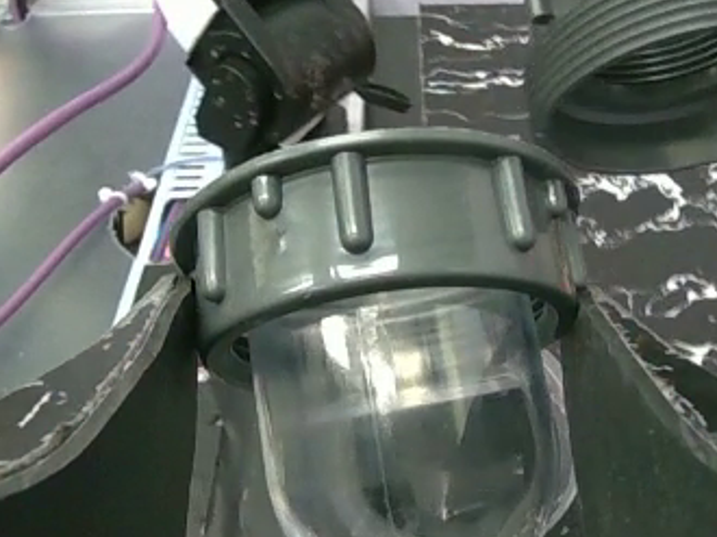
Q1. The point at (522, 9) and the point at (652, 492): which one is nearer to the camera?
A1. The point at (652, 492).

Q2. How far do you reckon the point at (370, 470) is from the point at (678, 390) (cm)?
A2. ~4.3 cm

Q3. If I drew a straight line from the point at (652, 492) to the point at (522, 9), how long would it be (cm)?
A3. Around 64.3 cm.

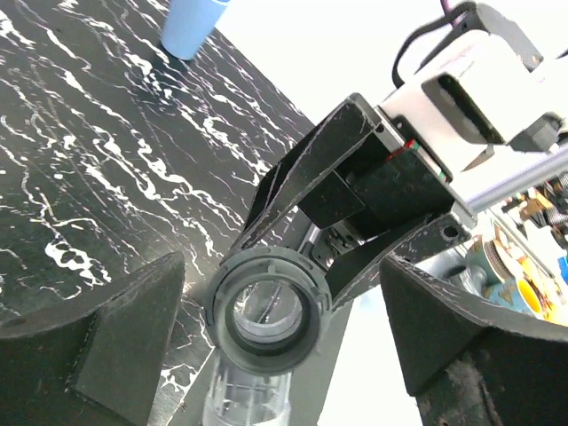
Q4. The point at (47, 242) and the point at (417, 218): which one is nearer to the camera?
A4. The point at (417, 218).

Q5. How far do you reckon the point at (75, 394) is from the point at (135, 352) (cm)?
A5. ~2.9 cm

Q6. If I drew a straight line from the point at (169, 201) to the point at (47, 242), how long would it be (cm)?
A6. Around 14.8 cm.

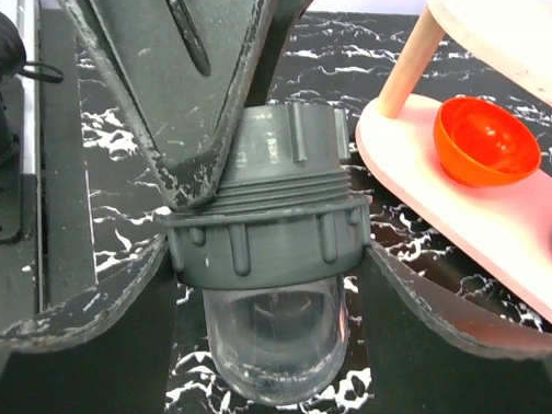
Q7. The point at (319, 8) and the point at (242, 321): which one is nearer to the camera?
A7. The point at (242, 321).

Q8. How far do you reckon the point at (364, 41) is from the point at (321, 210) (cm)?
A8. ~60.7 cm

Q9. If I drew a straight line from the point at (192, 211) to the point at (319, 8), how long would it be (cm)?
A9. Around 66.2 cm.

